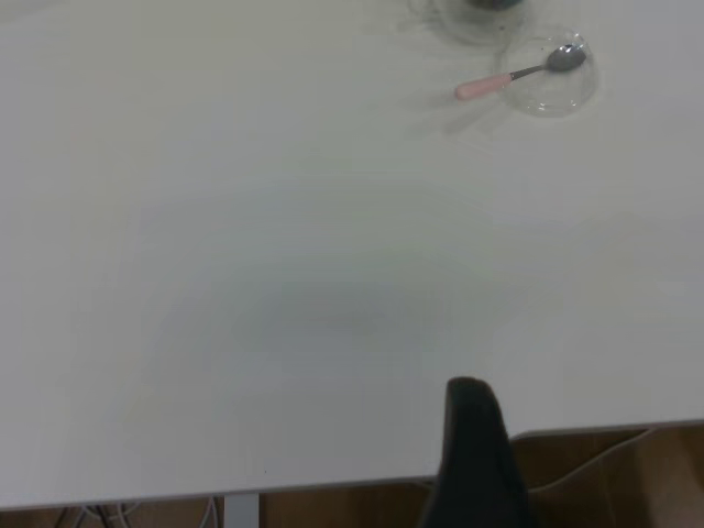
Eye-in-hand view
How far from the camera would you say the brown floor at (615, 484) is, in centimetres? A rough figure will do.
Roughly 110cm from the viewpoint.
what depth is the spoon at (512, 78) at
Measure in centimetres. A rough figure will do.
Approximately 58cm.
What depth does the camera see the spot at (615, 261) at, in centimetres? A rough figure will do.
The camera is 51cm from the spot at (615, 261).
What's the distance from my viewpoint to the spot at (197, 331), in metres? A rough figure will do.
0.49m, roughly.
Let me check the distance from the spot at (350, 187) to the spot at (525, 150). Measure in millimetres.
It's about 148mm.
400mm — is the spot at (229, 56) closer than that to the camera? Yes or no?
no
